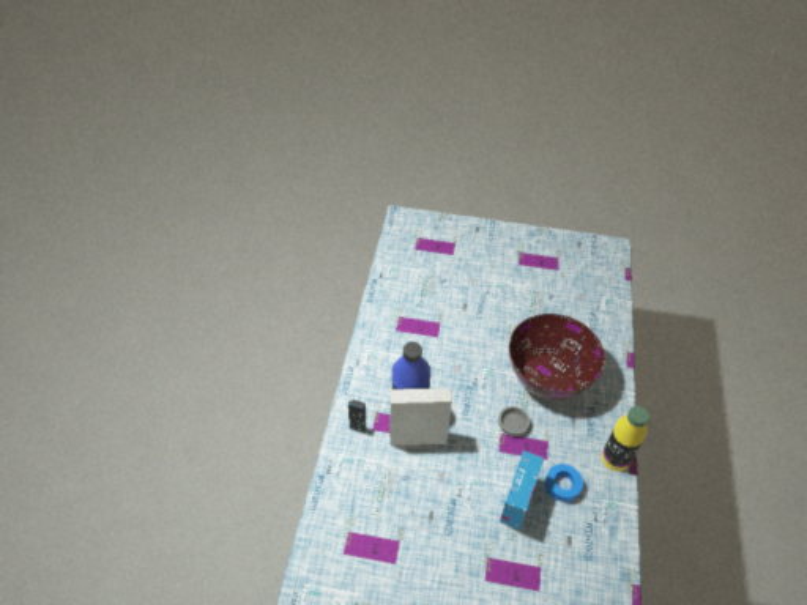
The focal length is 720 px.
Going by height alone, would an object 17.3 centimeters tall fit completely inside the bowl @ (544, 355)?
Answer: no
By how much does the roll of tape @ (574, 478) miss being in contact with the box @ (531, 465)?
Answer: approx. 1.4 centimeters
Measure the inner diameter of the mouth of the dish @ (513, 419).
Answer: approx. 4.5 centimeters
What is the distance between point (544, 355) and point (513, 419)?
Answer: approx. 15.5 centimeters
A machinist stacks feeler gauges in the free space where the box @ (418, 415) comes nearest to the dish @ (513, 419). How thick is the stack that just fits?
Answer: approx. 9.2 centimeters
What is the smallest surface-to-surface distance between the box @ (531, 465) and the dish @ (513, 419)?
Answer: approx. 6.1 centimeters
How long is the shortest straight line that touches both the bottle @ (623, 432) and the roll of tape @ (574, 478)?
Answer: approx. 5.4 centimeters
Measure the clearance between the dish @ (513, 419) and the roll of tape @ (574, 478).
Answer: approx. 7.6 centimeters
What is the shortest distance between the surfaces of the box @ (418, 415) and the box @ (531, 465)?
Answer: approx. 12.4 centimeters
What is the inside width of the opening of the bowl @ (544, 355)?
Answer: approx. 16.3 centimeters
